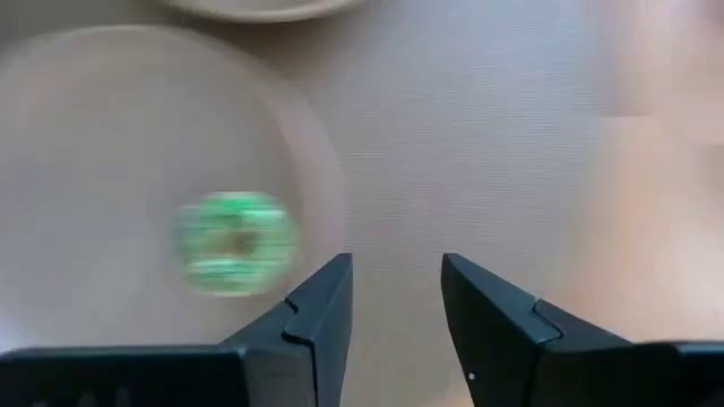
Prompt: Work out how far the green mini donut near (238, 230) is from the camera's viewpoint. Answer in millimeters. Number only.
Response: 195

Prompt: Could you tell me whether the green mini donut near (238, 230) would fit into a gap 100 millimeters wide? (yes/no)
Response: Yes

